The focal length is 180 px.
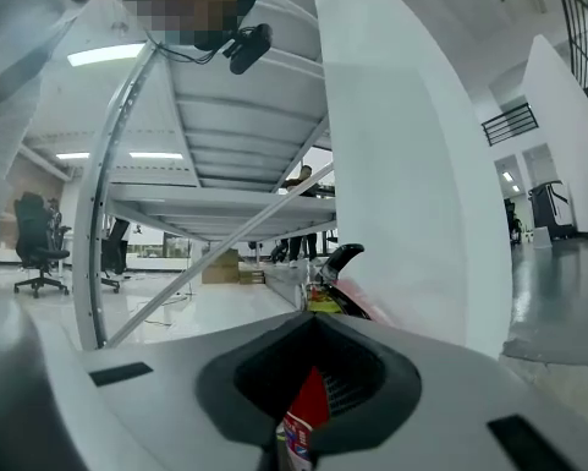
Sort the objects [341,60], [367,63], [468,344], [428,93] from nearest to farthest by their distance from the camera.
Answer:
1. [468,344]
2. [428,93]
3. [367,63]
4. [341,60]

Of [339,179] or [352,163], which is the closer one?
[352,163]

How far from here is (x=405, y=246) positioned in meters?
0.186

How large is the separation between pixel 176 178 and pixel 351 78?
501.0 cm

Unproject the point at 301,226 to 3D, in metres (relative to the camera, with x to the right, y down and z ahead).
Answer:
(0.032, -0.038, 0.818)

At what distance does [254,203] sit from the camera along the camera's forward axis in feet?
1.170

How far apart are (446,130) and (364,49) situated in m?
0.248

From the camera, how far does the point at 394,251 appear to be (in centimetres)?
20.2

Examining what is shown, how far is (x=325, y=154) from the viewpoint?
12.798ft

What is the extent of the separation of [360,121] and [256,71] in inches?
16.22

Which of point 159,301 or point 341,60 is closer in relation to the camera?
point 159,301

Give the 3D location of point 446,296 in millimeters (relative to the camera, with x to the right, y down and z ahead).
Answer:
(143, 62, 138)

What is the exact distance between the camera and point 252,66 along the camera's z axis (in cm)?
40.8

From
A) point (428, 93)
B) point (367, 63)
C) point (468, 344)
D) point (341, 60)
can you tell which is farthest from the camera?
point (341, 60)

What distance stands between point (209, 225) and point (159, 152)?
3793 millimetres

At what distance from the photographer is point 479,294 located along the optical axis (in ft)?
0.372

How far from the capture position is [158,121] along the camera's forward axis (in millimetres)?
2577

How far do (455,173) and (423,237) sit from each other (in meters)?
0.073

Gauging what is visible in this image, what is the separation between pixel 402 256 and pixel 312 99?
60.7 centimetres

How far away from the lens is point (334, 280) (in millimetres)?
182

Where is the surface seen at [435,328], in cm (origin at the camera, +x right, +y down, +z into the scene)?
(14.0, 9.9, 14.6)

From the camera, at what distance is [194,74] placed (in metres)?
0.410
